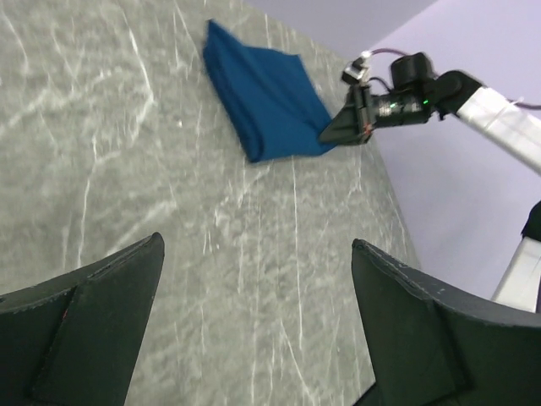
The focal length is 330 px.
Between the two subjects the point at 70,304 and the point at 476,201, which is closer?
the point at 70,304

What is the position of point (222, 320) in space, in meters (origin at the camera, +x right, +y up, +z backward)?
(-0.050, -0.126, -0.358)

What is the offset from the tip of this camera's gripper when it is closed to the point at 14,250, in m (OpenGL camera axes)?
(-0.188, -0.017, -0.100)

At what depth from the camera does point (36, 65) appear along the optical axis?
1.010ft

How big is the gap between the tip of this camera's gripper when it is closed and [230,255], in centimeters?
25.4

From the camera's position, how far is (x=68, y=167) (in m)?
0.298

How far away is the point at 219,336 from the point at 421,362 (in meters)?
0.301

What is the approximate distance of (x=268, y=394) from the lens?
36.8 centimetres

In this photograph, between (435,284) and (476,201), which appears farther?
(476,201)

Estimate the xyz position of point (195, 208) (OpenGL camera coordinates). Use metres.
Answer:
(-0.085, -0.004, -0.383)

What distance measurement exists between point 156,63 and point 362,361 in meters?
0.517

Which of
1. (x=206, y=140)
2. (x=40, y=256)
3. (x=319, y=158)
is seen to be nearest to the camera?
(x=40, y=256)

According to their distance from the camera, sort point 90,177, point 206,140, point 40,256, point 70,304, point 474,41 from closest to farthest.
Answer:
point 70,304 < point 40,256 < point 90,177 < point 206,140 < point 474,41

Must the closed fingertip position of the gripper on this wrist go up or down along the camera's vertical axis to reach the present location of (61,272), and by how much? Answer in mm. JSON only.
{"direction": "down", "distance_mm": 37}

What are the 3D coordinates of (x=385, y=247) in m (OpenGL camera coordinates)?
(0.246, -0.089, -0.698)

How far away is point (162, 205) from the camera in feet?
1.162

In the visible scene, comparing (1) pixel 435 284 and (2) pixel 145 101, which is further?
(2) pixel 145 101

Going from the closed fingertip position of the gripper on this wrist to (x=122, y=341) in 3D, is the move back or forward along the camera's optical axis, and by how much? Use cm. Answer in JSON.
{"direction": "back", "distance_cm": 4.0}

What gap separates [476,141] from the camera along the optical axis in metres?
0.733

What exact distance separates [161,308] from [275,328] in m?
0.154

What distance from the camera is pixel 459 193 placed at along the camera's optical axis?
0.760 metres

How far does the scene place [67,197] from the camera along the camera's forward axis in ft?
0.947

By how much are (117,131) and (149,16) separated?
19.4 centimetres

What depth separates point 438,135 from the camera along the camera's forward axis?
78.4 centimetres

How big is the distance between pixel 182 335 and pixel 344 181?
45.1 cm

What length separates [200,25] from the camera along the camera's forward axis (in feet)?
1.649

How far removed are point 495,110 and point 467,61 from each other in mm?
332
